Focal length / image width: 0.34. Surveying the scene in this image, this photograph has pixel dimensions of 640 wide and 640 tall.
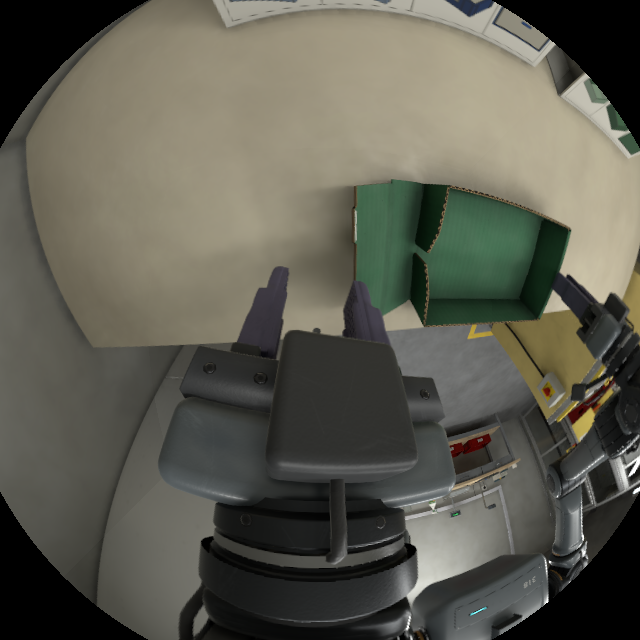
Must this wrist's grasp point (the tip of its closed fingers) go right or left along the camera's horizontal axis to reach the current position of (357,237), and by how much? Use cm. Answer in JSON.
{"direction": "right", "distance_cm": 3.0}

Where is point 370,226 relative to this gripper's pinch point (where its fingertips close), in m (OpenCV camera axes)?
(0.043, -0.055, 0.008)

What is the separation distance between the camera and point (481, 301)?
271mm

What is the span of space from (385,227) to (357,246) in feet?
0.160

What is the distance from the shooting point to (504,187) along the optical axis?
176 mm

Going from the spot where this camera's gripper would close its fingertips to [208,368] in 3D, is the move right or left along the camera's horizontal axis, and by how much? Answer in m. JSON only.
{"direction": "left", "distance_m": 0.035}

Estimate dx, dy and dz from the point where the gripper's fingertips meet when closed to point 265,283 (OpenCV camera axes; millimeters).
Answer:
(-69, -26, 119)

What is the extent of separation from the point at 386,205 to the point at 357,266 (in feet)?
0.218

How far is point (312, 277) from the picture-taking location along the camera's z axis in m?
0.270

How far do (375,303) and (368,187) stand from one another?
0.120 meters

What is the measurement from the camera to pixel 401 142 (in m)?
0.168

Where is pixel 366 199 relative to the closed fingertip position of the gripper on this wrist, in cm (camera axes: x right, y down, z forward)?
(3.7, -7.0, -1.0)

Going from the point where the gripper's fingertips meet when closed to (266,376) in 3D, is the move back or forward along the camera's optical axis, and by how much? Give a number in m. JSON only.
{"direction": "back", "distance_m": 0.089}

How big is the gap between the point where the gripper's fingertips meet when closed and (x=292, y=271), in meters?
0.120

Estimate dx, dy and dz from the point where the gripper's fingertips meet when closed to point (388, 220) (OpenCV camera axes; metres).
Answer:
(0.066, -0.072, 0.028)

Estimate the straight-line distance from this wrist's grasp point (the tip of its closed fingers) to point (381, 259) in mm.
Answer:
84

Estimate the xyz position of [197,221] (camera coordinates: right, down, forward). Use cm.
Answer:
(-15.1, -12.2, 22.2)

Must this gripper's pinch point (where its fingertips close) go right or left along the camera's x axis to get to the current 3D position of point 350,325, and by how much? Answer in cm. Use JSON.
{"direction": "right", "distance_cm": 2.1}

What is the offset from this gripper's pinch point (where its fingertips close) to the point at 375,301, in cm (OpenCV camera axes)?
(6.0, 0.2, 6.8)

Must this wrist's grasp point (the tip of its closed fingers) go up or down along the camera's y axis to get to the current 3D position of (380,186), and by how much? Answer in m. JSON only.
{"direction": "up", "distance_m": 0.090}
